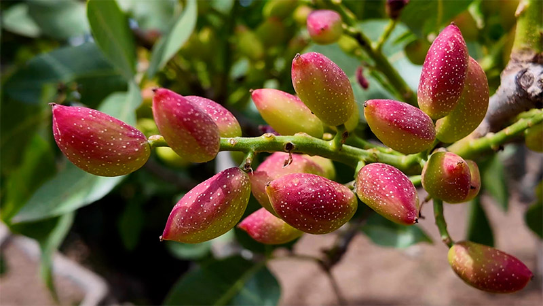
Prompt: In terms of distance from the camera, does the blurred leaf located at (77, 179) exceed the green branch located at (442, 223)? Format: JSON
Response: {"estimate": true}

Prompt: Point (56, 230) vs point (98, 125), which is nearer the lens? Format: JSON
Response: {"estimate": "point (98, 125)"}

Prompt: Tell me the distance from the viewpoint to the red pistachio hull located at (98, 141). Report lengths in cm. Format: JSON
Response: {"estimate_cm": 16.9}

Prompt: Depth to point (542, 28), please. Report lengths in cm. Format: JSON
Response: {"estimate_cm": 21.9}

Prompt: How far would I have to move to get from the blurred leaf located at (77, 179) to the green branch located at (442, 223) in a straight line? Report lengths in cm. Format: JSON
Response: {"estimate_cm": 13.5}

